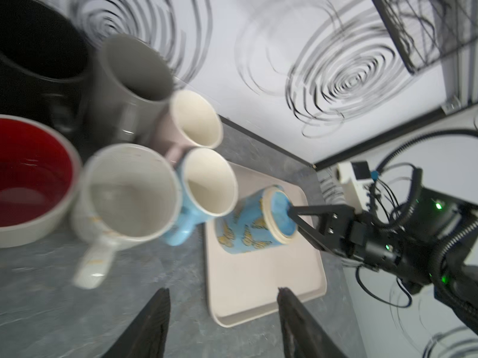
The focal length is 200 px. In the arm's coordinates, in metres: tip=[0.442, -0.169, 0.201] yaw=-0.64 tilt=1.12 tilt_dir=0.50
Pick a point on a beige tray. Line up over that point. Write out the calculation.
Beige tray: pixel (245, 277)
Where the gripper would land: (107, 299)
Error right in the image ≈ 0.220 m
Error up in the image ≈ 0.030 m
Image right, in the arm's axes = (cos(yaw), sin(yaw)) = (cos(-0.64), sin(-0.64)) = (0.802, -0.597)
Image up, in the arm's axes = (-sin(yaw), cos(yaw)) = (0.597, 0.802)
Move = error right × image right + error up × image up = 0.220 × (0.802, -0.597) + 0.030 × (0.597, 0.802) = (0.194, -0.107) m
Target = tip + move = (0.442, -0.169) + (0.194, -0.107) = (0.636, -0.276) m
Distance to move = √(0.194² + (-0.107)²) = 0.222 m
Lined up to begin with (within 0.02 m)? 0.222 ≥ 0.02, so no
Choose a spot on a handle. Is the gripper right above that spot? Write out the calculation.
Handle: pixel (96, 261)
Where the gripper would land: (107, 299)
Error right in the image ≈ -0.037 m
Error up in the image ≈ 0.024 m
Image right, in the arm's axes = (cos(yaw), sin(yaw)) = (cos(-0.64), sin(-0.64)) = (0.802, -0.597)
Image up, in the arm's axes = (-sin(yaw), cos(yaw)) = (0.597, 0.802)
Move = error right × image right + error up × image up = -0.037 × (0.802, -0.597) + 0.024 × (0.597, 0.802) = (-0.015, 0.041) m
Target = tip + move = (0.442, -0.169) + (-0.015, 0.041) = (0.427, -0.128) m
Distance to move = √((-0.015)² + 0.041²) = 0.044 m
Lined up (within 0.02 m)? 0.044 ≥ 0.02, so no
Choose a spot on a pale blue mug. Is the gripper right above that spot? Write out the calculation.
Pale blue mug: pixel (207, 179)
Where the gripper would land: (107, 299)
Error right in the image ≈ 0.079 m
Error up in the image ≈ 0.141 m
Image right, in the arm's axes = (cos(yaw), sin(yaw)) = (cos(-0.64), sin(-0.64)) = (0.802, -0.597)
Image up, in the arm's axes = (-sin(yaw), cos(yaw)) = (0.597, 0.802)
Move = error right × image right + error up × image up = 0.079 × (0.802, -0.597) + 0.141 × (0.597, 0.802) = (0.148, 0.066) m
Target = tip + move = (0.442, -0.169) + (0.148, 0.066) = (0.590, -0.103) m
Distance to move = √(0.148² + 0.066²) = 0.162 m
Lined up (within 0.02 m)? 0.162 ≥ 0.02, so no
